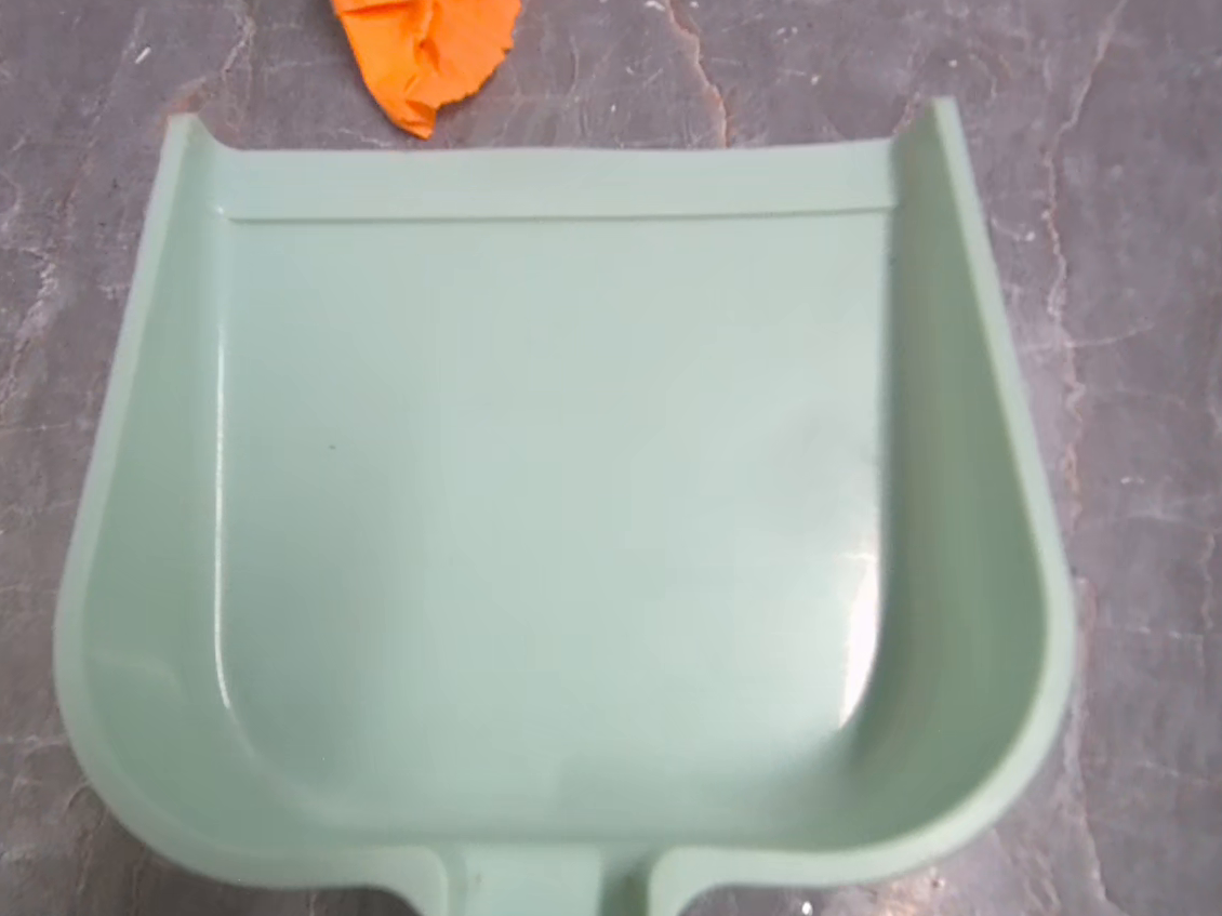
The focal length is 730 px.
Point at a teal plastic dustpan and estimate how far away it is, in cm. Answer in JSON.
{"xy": [565, 608], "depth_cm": 12.7}
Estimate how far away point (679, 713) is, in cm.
12.2
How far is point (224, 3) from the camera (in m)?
0.20
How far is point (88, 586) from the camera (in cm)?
10.0
